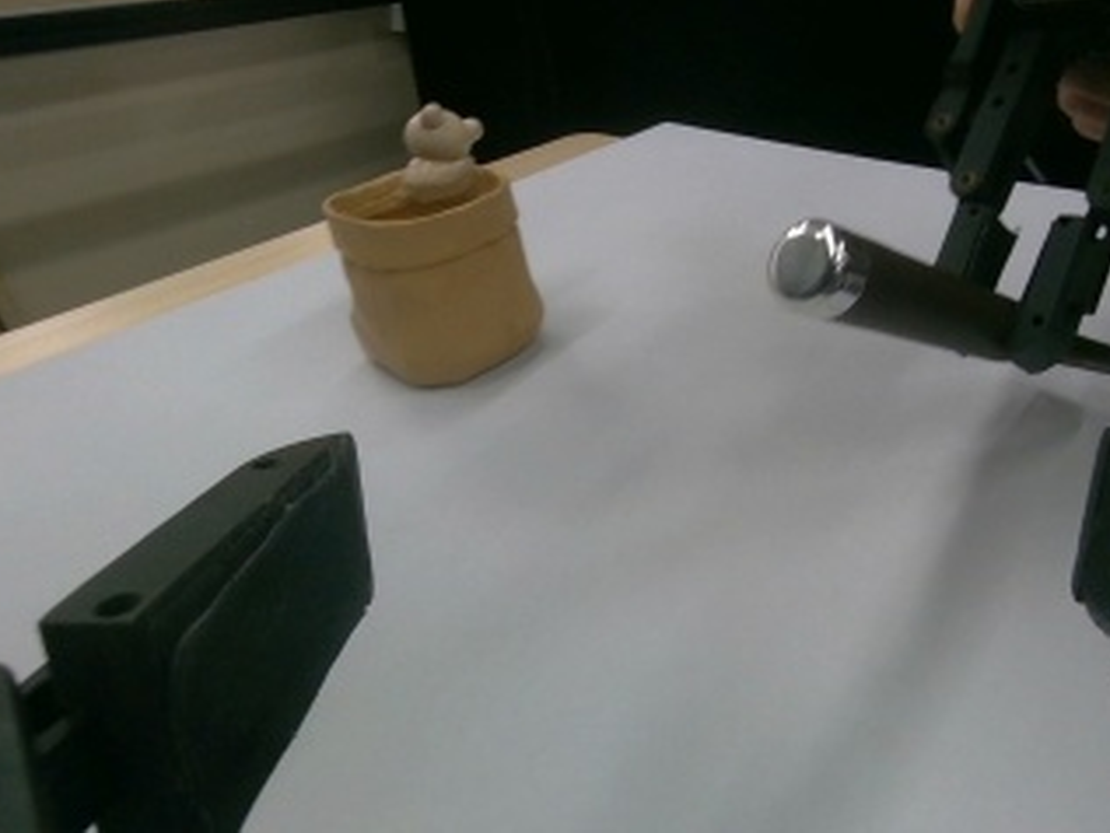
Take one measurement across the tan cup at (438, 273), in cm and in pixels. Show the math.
Actual size ≈ 7.3 cm
Opposite edges: (353, 296), (523, 252)
Apparent size = √((523 - 353)² + (296 - 252)²) = 176 px
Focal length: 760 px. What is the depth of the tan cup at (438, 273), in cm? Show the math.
Distance from the camera = focal length · actual size / apparent size = 760 · 7.3 / 176 = 31.5 cm
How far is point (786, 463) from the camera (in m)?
0.288
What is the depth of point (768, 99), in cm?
107.4
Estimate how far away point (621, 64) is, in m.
1.245
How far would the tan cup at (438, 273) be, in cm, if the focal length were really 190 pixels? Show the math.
Distance from the camera = focal length · actual size / apparent size = 190 · 7.3 / 176 = 7.9 cm
